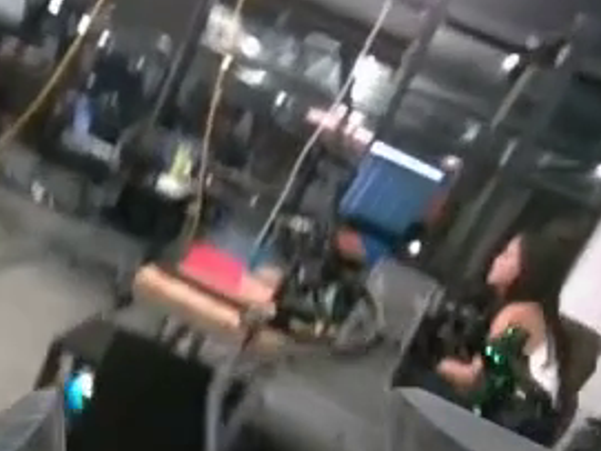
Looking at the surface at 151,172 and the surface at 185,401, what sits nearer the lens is the surface at 185,401.
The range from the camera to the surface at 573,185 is 5.13 m.
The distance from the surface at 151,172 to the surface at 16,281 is 1.11 m.
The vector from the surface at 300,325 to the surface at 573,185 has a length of 3.50 m.
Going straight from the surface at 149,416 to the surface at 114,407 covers 0.11 m.
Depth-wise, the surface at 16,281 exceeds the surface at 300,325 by 1.82 m.
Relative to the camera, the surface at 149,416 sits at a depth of 1.96 m.
